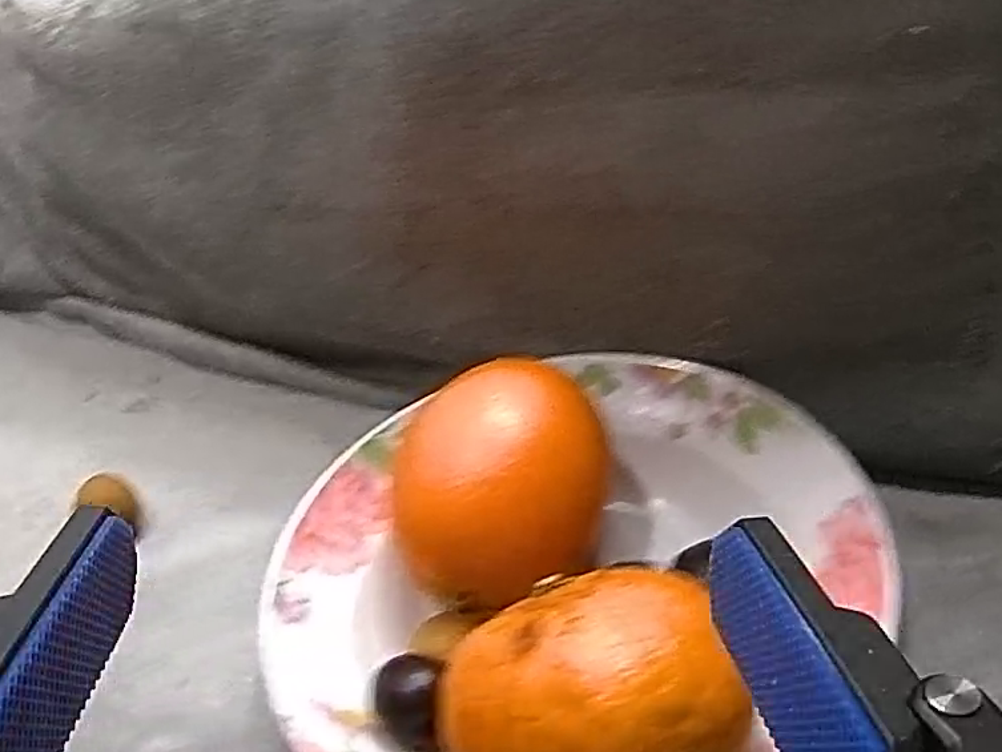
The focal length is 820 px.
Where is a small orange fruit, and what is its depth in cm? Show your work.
Location: (503, 461)
Edges: (394, 533), (603, 430)
Apparent span = √((603 - 394)² + (533 - 430)²) = 233 px
Real span ≈ 6.5 cm
Distance from the camera = focal length × real span / apparent span = 820 × 6.5 / 233 = 22.9 cm
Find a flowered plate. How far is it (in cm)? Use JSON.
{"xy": [711, 449], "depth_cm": 25.4}
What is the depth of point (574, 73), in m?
0.22
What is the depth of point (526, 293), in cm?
27.5
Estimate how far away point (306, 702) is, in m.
0.20
